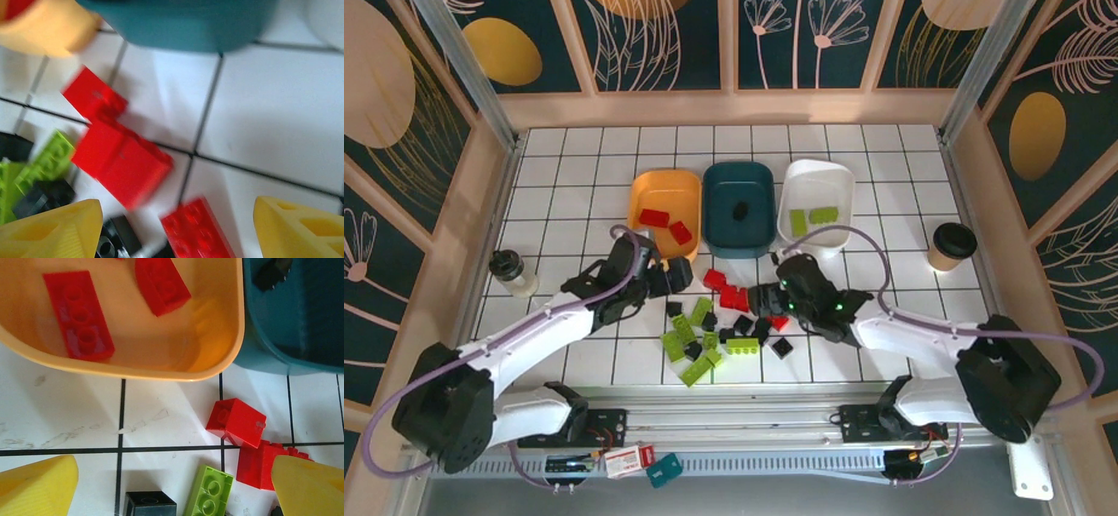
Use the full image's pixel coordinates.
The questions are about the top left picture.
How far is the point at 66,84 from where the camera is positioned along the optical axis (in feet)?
0.74

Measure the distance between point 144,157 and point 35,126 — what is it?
0.499 feet

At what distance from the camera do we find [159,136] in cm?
17.7

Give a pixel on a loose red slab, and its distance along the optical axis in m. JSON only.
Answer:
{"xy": [121, 158], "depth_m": 0.147}

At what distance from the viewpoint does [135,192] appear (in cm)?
13.9

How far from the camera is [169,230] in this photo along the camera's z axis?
5.33 inches

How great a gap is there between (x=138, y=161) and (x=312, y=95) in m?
0.13

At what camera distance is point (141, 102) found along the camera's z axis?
19.0cm

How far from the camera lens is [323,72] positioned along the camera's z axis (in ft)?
0.49

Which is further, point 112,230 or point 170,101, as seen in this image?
point 170,101

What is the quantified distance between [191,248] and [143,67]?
15.4 cm

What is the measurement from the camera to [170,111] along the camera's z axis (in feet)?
0.59

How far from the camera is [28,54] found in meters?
0.26

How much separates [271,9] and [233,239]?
15.5 centimetres

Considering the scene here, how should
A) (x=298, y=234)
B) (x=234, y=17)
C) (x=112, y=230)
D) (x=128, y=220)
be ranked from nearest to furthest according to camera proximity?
(x=298, y=234), (x=234, y=17), (x=112, y=230), (x=128, y=220)

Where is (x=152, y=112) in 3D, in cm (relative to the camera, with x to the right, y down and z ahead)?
(-1.6, -1.6, 18.4)

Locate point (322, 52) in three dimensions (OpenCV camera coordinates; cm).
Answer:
(10.9, -5.7, 15.3)

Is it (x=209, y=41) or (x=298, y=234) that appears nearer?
(x=298, y=234)
